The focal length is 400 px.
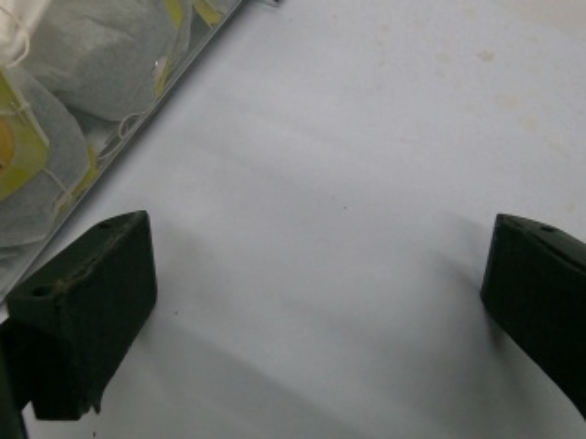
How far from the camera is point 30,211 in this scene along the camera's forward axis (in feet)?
0.297

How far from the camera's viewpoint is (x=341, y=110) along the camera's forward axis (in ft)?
0.421

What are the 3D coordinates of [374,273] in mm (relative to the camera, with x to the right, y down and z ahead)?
(21, 14, 104)

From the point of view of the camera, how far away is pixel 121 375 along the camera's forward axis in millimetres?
92

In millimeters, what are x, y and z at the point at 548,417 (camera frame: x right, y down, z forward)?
(58, 45, 90)

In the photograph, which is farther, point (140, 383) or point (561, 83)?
point (561, 83)

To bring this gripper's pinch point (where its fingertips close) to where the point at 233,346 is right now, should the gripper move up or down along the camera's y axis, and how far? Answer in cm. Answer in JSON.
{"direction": "down", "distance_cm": 2.4}

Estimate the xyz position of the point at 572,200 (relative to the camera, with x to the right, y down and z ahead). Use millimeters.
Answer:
(81, -6, 116)

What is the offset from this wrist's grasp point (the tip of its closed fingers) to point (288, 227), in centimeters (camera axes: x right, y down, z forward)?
(-0.8, -0.4, -0.3)

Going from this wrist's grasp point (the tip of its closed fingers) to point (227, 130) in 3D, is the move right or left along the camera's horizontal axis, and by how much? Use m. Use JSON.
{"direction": "left", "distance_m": 0.027}

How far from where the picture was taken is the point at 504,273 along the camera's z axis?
0.083 metres

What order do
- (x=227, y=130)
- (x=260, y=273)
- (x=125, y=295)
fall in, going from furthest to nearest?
1. (x=227, y=130)
2. (x=260, y=273)
3. (x=125, y=295)

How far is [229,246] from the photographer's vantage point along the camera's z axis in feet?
0.350

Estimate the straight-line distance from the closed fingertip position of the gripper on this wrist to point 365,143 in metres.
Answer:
0.035

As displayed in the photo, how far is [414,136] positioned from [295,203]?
0.045m

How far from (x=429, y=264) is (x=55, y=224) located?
0.320 feet

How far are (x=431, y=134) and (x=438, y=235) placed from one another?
1.36 inches

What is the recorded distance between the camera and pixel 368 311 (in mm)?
100

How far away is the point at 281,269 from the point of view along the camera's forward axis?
0.342ft

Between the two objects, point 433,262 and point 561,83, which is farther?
point 561,83

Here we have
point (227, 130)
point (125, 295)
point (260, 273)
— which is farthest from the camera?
point (227, 130)

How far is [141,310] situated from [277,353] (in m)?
0.033

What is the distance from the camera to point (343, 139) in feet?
0.404

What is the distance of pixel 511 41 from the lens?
0.145 m

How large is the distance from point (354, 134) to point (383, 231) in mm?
34

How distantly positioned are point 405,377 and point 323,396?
0.065ft

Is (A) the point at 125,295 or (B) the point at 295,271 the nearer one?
(A) the point at 125,295
